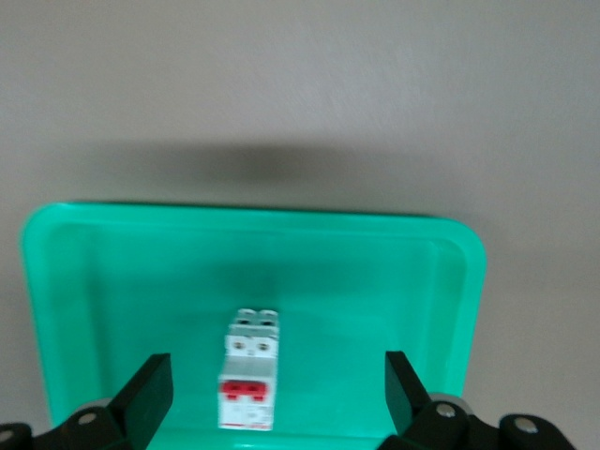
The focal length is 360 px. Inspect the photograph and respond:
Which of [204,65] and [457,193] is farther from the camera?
[457,193]

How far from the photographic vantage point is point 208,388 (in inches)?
12.66

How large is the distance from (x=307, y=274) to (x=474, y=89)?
182mm

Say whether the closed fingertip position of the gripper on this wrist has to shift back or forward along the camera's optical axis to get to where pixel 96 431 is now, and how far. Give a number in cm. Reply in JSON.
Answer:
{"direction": "back", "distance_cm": 6.7}

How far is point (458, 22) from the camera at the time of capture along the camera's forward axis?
24.0 cm

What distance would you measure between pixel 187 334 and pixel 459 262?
22.7cm

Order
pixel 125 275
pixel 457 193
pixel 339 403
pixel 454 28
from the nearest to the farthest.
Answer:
1. pixel 454 28
2. pixel 457 193
3. pixel 125 275
4. pixel 339 403

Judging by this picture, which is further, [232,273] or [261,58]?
[232,273]

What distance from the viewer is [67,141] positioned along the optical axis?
264mm

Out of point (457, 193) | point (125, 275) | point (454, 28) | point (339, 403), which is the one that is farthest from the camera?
point (339, 403)

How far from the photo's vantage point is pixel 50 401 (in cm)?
29.4

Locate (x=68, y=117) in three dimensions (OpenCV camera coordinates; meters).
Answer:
(-0.169, -0.079, 0.260)

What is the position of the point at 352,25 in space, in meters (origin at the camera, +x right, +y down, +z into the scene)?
(0.033, -0.135, 0.242)

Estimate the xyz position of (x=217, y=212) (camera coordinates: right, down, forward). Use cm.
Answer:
(-5.9, -1.0, 25.2)

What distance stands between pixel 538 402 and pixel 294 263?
0.255 meters

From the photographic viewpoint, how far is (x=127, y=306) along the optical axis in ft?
0.986

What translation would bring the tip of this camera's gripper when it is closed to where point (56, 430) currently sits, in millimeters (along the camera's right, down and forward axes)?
(-59, -2, -61)

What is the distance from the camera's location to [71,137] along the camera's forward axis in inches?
10.37

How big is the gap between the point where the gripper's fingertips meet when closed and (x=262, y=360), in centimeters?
10.2

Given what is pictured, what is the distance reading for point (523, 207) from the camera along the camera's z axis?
0.274 m

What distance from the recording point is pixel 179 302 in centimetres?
29.9

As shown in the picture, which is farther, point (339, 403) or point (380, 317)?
point (339, 403)

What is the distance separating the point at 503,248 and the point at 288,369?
204 mm

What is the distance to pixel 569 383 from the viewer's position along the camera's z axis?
0.316 metres

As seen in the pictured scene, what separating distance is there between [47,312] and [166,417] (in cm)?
14.2

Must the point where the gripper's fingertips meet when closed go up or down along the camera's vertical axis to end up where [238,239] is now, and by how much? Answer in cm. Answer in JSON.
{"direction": "up", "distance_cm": 5.0}

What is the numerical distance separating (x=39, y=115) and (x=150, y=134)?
3.16 inches
